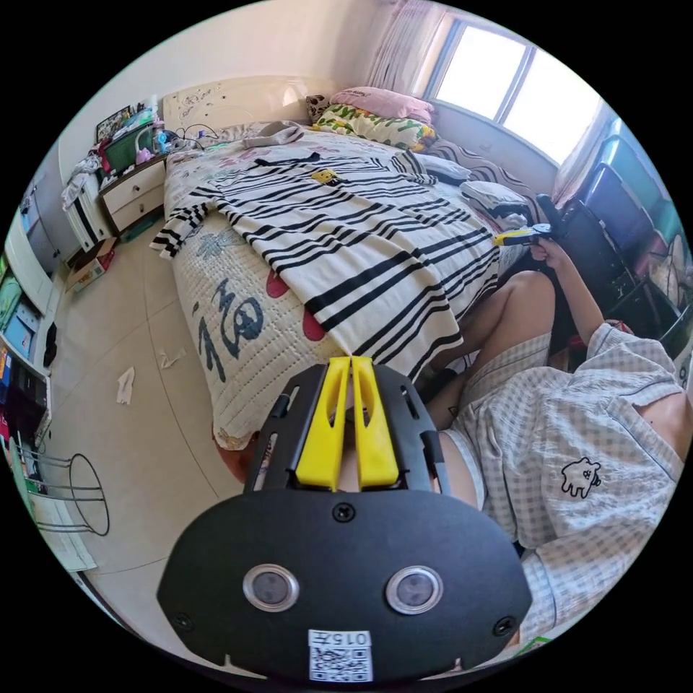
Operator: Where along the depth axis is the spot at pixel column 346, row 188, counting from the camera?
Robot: Roughly 40.4 cm.
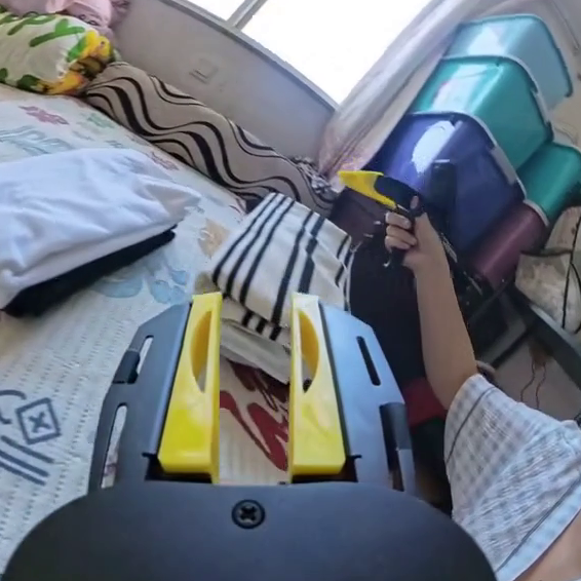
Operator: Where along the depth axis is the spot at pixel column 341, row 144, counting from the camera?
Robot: Roughly 115.3 cm.
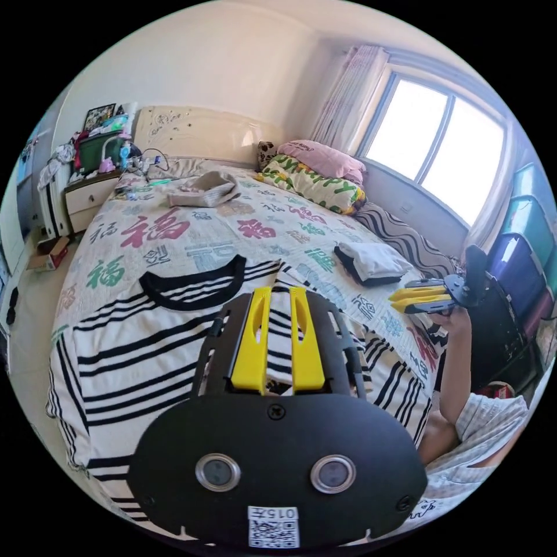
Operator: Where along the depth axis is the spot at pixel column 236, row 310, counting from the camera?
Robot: Roughly 9.6 cm.
